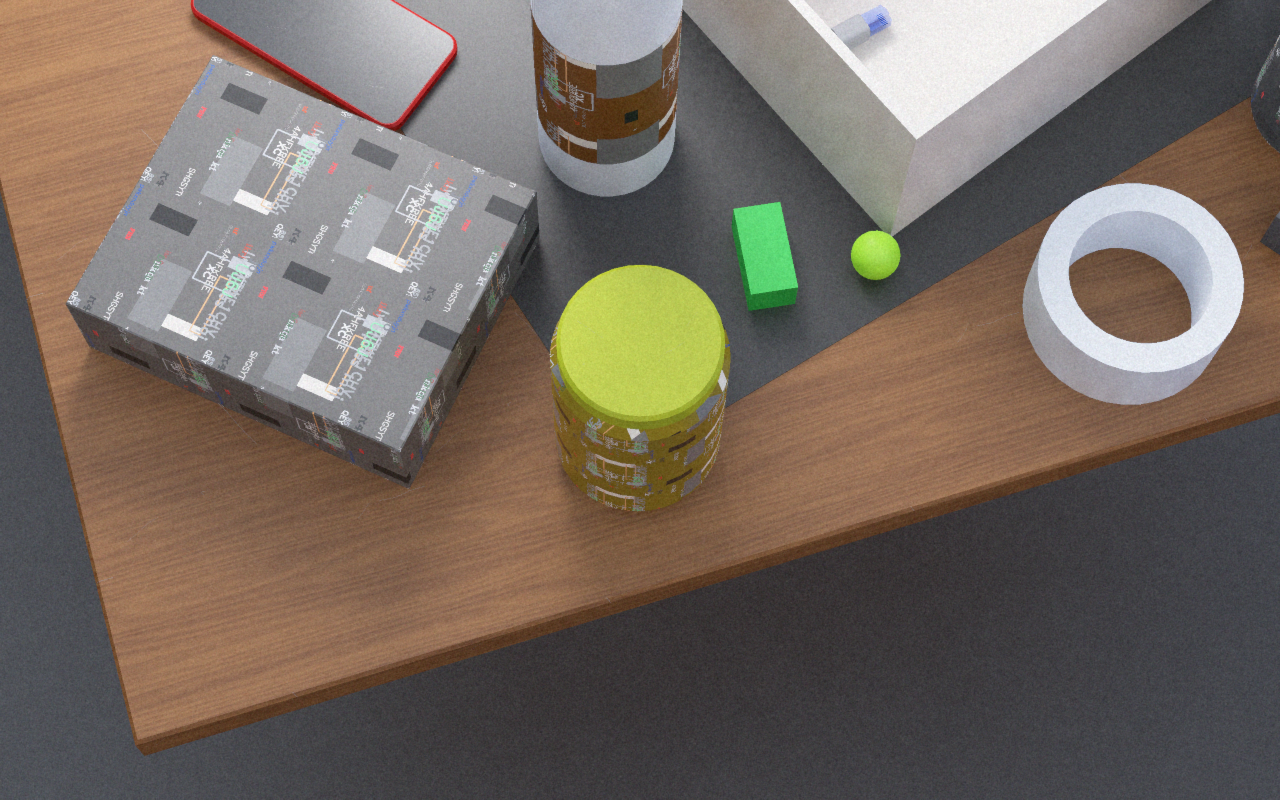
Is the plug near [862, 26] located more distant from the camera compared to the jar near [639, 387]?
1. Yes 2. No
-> 1
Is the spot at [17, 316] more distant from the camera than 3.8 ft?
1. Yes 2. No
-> 1
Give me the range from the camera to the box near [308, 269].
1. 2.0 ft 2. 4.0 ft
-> 2
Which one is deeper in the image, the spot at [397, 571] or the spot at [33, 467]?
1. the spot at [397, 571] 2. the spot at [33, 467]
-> 2
